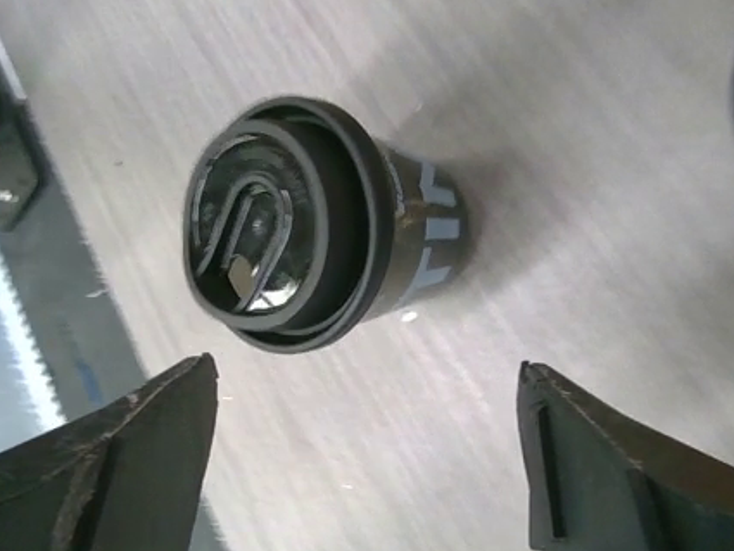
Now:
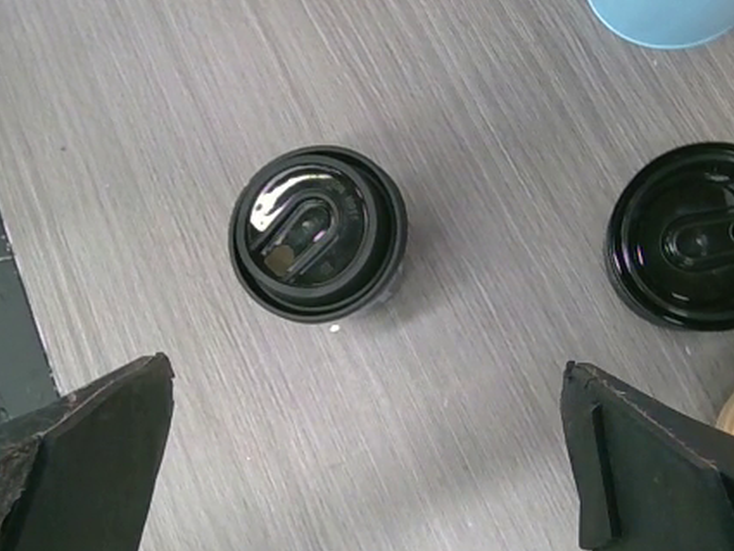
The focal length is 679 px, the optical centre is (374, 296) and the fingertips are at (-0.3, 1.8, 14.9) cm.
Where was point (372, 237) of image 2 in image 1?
[324, 225]
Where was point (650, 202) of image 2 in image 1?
out of view
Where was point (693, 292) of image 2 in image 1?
out of view
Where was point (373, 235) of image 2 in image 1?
[326, 222]
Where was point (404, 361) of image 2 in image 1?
[502, 349]
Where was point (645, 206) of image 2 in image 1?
out of view
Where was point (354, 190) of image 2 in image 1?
[294, 161]
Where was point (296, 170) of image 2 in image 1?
[228, 148]
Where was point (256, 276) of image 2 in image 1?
[210, 307]
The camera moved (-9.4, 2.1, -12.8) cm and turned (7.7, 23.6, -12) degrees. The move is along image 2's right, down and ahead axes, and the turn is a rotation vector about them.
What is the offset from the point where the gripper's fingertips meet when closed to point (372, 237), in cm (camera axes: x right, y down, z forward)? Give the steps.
Match in image 1: (324, 225)
Lens distortion: small
Without the rotation = (324, 225) rotated by (-7.7, -23.6, 12) degrees = (28, 272)
Disparity in x = 28 − 372 = -344 px
Pixels from centre = 28 − 374 = -346 px
Depth = (focal length × move right − pixels from centre × move ahead) ÷ disparity = (679 × (-9.4) − (-346) × (-12.8)) ÷ (-344) = (-6382.6 − 4428.8) ÷ (-344) = -10811.4 ÷ (-344) = 31.4 cm
Right of the camera = (x − centre x) × depth ÷ focal length = (372 − 374) × 31.4 ÷ 679 = -0.1 cm
Down from the camera = (y − centre y) × depth ÷ focal length = (237 − 296) × 31.4 ÷ 679 = -2.7 cm
From the fingertips = (right, down, depth) − fingertips = (-0.1, -2.7, 31.4) − (-0.3, 1.8, 14.9) = (0.2, -4.5, 16.5) cm
Between the fingers? no
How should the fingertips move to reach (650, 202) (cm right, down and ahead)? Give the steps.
Match in image 1: out of view, so can't triangulate
Depth ≈ 33.0 cm
Right of the camera = (x − centre x) × depth ÷ focal length = (650 − 374) × 33.0 ÷ 679 = 13.4 cm
Down from the camera = (y − centre y) × depth ÷ focal length = (202 − 296) × 33.0 ÷ 679 = -4.6 cm
From the fingertips = (right, down, depth) − fingertips = (13.4, -4.6, 33.0) − (-0.3, 1.8, 14.9) = (13.7, -6.4, 18.1) cm
Between the fingers? no
